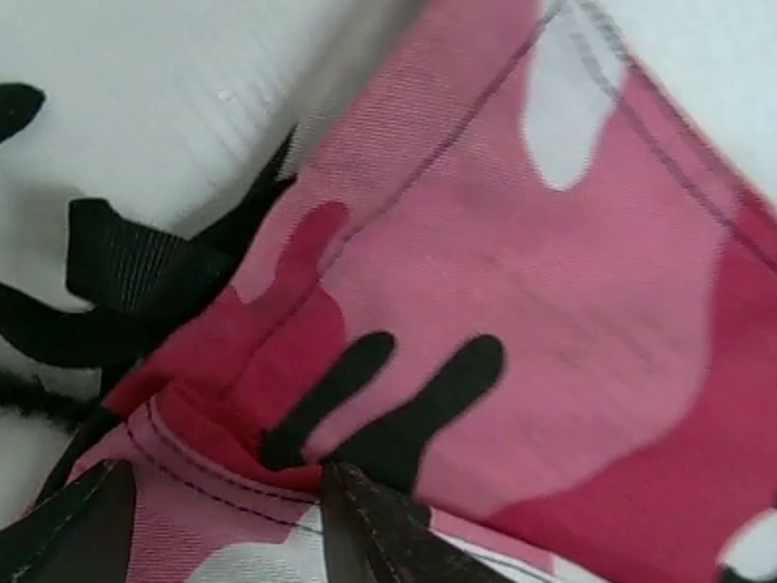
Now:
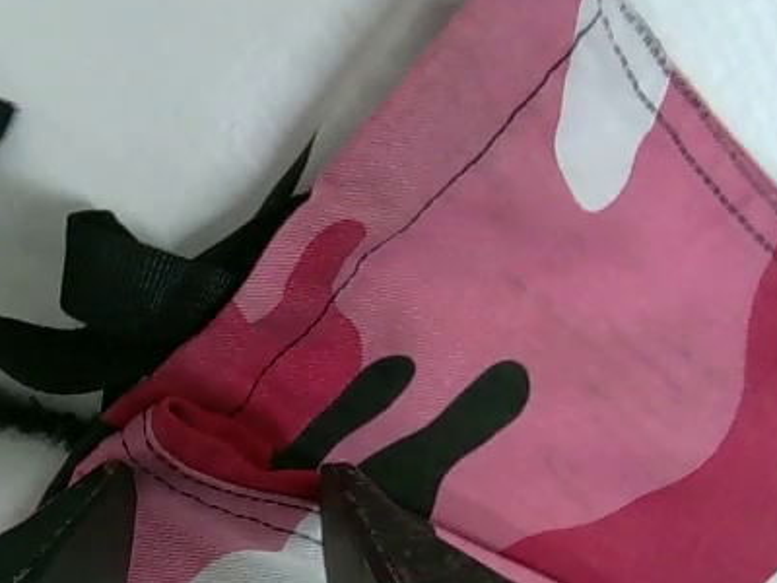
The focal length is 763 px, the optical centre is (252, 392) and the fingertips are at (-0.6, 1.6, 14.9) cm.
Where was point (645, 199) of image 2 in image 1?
[608, 177]
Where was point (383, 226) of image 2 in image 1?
[364, 207]
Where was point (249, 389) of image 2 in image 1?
[242, 369]
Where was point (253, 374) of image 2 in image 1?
[246, 354]
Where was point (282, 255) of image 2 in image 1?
[273, 237]
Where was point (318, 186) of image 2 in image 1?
[303, 170]
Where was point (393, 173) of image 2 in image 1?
[372, 157]
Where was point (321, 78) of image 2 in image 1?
[302, 67]
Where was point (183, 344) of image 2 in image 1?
[182, 326]
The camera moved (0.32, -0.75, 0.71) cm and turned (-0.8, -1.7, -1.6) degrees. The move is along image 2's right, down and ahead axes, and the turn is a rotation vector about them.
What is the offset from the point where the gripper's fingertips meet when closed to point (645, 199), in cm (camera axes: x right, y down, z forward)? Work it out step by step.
In image 1: (608, 177)
Lens distortion: small
With the camera's turn undone = (608, 177) rotated by (0.8, 1.7, 1.6) degrees = (644, 173)
Shift in y = 173 - 199 = -26 px
Pixels from centre = 173 - 392 = -219 px
Depth = (focal length * move down - pixels from centre * move ahead) / shift = (763 * (-0.75) - (-219) * 0.71) / (-26) = (-572.25 - (-155.49)) / (-26) = -416.76 / (-26) = 16.0 cm
Right of the camera ≈ 8.4 cm
Down from the camera ≈ -4.1 cm
Offset = (right, down, depth) - fingertips = (8.4, -4.1, 16.0) - (-0.6, 1.6, 14.9) = (9.0, -5.7, 1.1) cm
Between the fingers? no
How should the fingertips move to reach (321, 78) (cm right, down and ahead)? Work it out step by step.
In image 1: (302, 67)
Lens distortion: small
With the camera's turn undone = (302, 67) rotated by (0.8, 1.7, 1.6) degrees = (334, 55)
Shift in y = 55 - 78 = -23 px
Pixels from centre = 55 - 392 = -337 px
Depth = (focal length * move down - pixels from centre * move ahead) / shift = (763 * (-0.75) - (-337) * 0.71) / (-23) = (-572.25 - (-239.27)) / (-23) = -332.98 / (-23) = 14.5 cm
Right of the camera = (x - centre x) * depth / focal length = (321 - 252) * 14.5 / 763 = 1.3 cm
Down from the camera = (y - centre y) * depth / focal length = (78 - 392) * 14.5 / 763 = -6.0 cm
Offset = (right, down, depth) - fingertips = (1.3, -6.0, 14.5) - (-0.6, 1.6, 14.9) = (1.9, -7.6, -0.4) cm
Between the fingers? no
